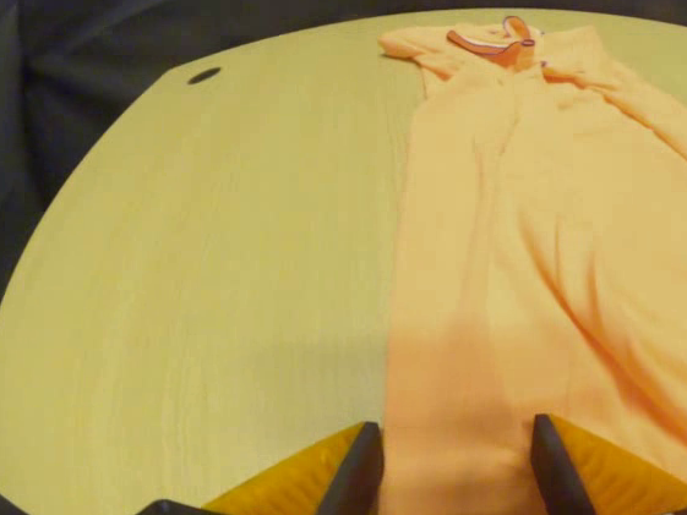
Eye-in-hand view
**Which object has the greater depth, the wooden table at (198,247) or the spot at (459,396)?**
wooden table at (198,247)

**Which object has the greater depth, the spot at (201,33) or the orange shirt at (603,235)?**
spot at (201,33)

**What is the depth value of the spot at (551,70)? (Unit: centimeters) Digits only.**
29.1

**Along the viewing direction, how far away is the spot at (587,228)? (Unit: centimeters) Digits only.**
17.7

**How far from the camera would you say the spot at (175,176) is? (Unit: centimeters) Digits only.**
32.6

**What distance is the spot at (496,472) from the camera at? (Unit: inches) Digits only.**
4.6

